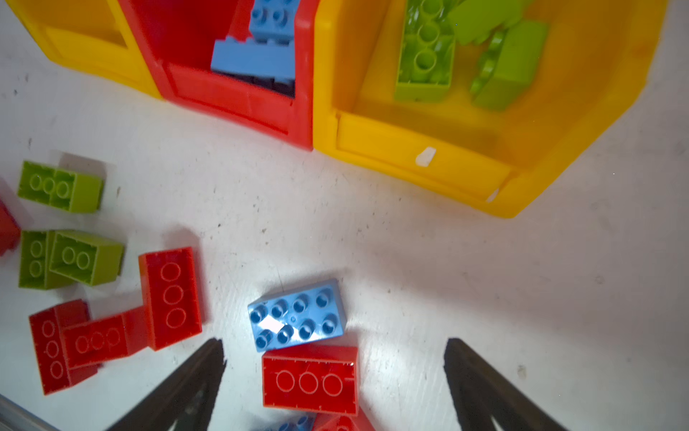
Which direction, right or left from the camera's perspective, does the green brick seen at <84, 255> travel if someone pushes it directly toward the blue brick seen at <295, 318>?
Answer: right
If the aim is to nudge the green brick seen at <84, 255> so it ends up further from the red lego seen at <309, 373>, should the gripper contact the green brick seen at <84, 255> on its left or right side from the camera's perspective?
Answer: right
